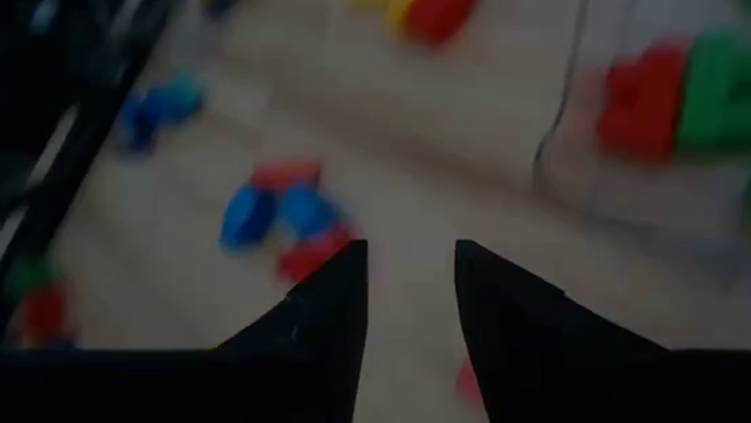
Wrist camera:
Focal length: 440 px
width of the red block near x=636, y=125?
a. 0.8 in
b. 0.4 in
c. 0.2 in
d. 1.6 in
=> d
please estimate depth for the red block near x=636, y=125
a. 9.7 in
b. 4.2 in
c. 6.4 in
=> a
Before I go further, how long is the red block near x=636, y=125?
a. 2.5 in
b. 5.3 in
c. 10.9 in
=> a
